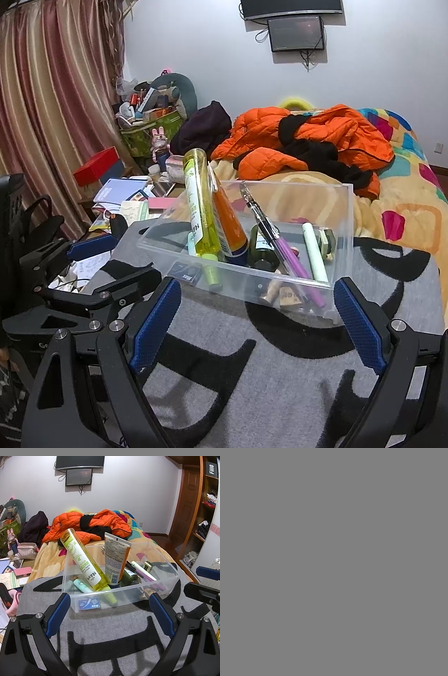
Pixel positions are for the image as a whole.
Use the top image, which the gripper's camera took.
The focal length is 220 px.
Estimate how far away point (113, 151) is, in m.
1.056
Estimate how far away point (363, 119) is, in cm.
71.4
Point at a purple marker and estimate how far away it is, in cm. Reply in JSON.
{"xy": [295, 260], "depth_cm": 24.8}
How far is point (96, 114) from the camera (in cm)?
132.4
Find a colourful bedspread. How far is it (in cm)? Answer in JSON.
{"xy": [419, 207], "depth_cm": 49.4}
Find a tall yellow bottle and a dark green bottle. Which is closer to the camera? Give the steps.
Tall yellow bottle: at (199, 200), depth ≈ 30.0 cm
Dark green bottle: at (263, 250), depth ≈ 26.0 cm
Compare the depths: 26.0 < 30.0
Closer: dark green bottle
